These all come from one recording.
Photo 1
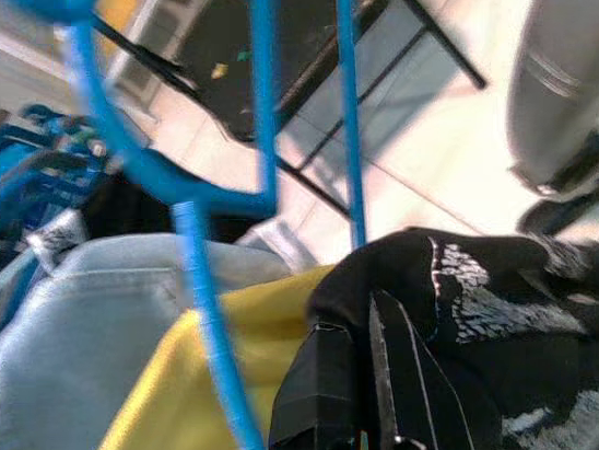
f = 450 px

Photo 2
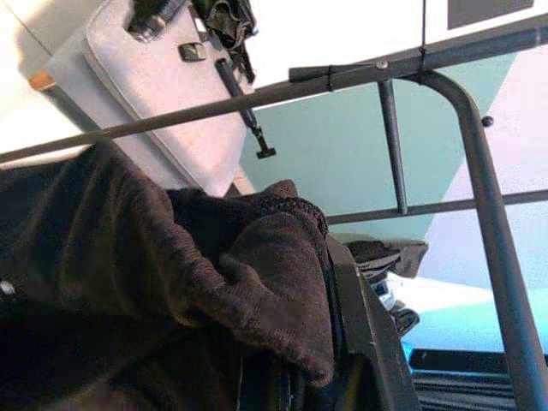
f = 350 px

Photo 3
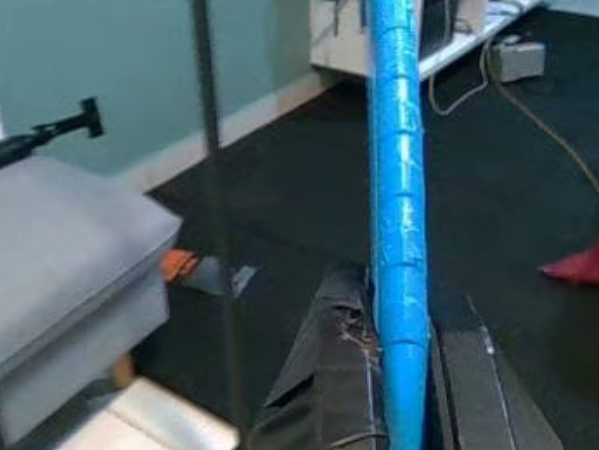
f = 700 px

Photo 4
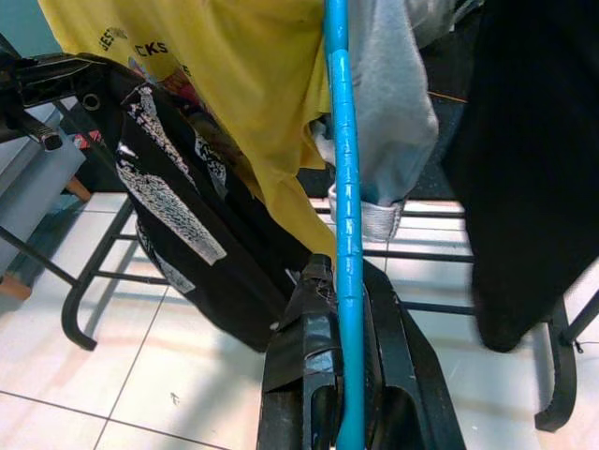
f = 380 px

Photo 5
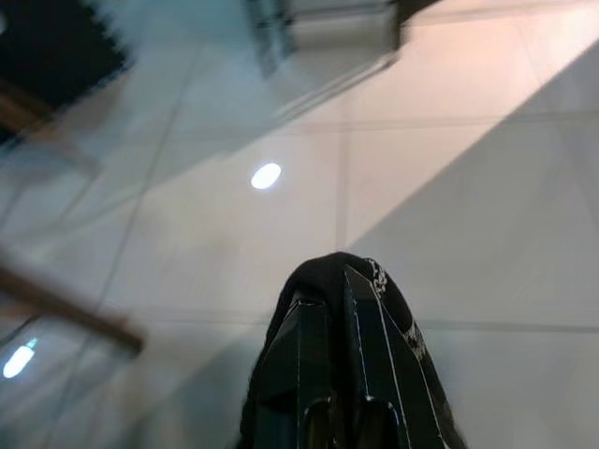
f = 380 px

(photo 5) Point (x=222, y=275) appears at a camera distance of 33 inches.
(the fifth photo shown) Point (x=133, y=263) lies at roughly 35 inches from the camera.
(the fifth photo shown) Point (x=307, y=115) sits 42 inches from the camera.
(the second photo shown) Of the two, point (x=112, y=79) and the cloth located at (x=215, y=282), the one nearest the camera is the cloth located at (x=215, y=282).
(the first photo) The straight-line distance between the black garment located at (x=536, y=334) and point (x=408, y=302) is 2 inches.
